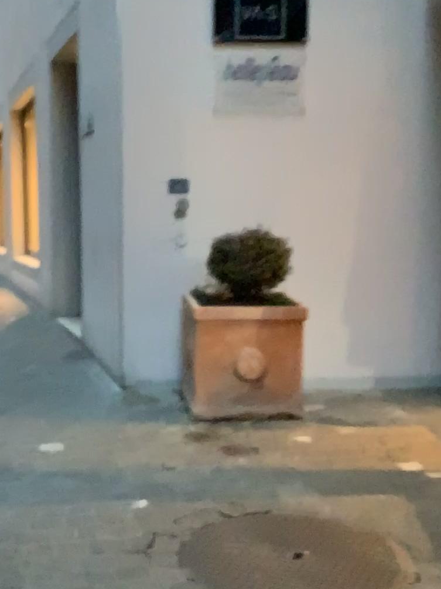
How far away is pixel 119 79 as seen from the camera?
494 centimetres

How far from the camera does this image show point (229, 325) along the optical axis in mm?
4488

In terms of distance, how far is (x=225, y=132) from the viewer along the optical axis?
16.5ft

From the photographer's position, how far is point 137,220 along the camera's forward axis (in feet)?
16.2

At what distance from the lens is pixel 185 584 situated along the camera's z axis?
2.75m

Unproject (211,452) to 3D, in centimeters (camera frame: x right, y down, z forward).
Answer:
(-4, 68, 400)

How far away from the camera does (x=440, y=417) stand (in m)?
4.55

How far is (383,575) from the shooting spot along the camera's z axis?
9.25 ft

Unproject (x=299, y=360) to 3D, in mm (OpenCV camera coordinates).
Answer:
(396, 333, 4751)

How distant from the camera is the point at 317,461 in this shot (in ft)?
12.8

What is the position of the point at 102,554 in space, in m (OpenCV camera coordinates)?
(-0.38, 0.83, 2.95)

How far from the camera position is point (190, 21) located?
16.4 ft
